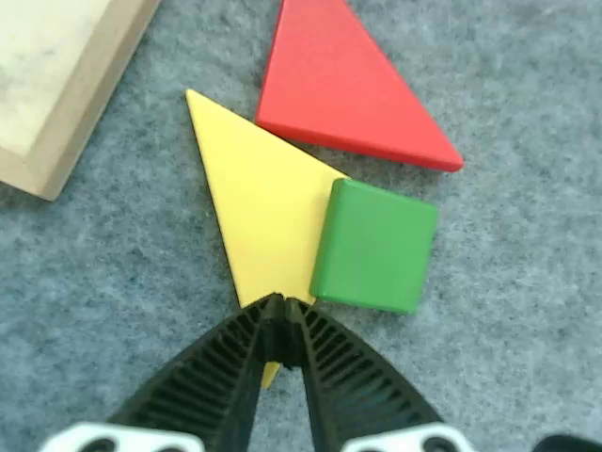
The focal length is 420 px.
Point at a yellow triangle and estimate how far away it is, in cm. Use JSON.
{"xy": [264, 207], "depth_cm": 12.8}
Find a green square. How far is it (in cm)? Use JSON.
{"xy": [375, 247], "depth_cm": 12.4}
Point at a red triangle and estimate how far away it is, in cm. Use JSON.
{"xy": [339, 79], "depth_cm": 13.6}
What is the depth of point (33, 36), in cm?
13.7
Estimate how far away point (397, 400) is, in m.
0.084
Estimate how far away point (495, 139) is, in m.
0.146
